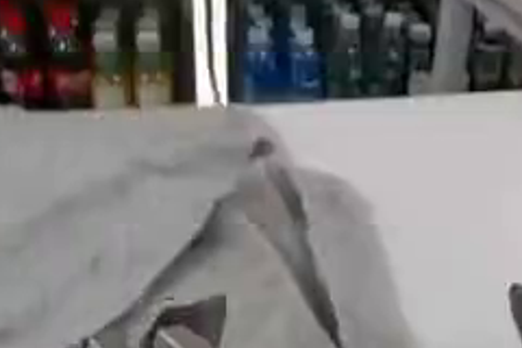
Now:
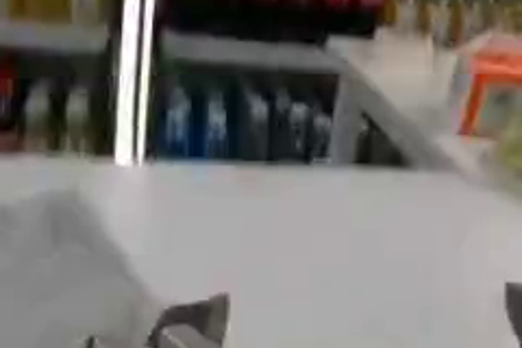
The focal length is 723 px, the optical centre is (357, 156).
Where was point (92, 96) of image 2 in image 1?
[163, 22]
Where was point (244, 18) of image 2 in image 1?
out of view
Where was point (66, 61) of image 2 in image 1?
out of view
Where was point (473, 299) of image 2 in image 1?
out of view
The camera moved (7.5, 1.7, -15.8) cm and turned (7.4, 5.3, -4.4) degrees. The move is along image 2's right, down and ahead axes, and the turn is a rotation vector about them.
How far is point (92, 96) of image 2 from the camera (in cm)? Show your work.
Match in image 1: (163, 22)
Lens distortion: small
Without the rotation = (163, 22) rotated by (-7.4, -5.3, 4.4) degrees = (101, 97)
Shift in x = 101 - 92 = 9 px, too small to triangulate
Depth ≈ 141.0 cm
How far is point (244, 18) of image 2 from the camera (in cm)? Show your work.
Match in image 1: out of view, so can't triangulate
Depth ≈ 140.8 cm
